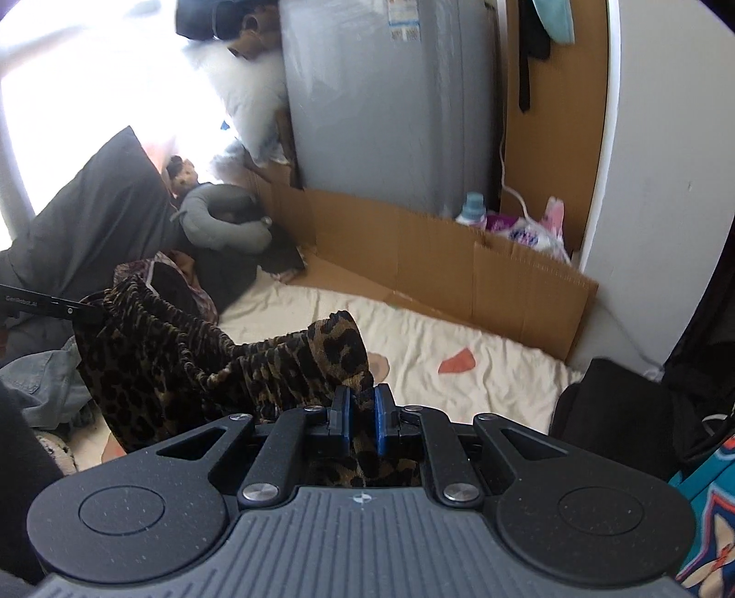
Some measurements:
Q: Does the gap between the lens and the surface at (628,209) exceed 20 centimeters? Reply YES or NO.
A: YES
Q: how far away is the surface at (194,271) from the camera in this shot
A: 87.3 centimeters
Q: Measure the surface at (628,209) to the surface at (104,163), straight line.
A: 124.9 centimeters
Q: what depth is the surface at (211,270) at
A: 87.6 centimeters
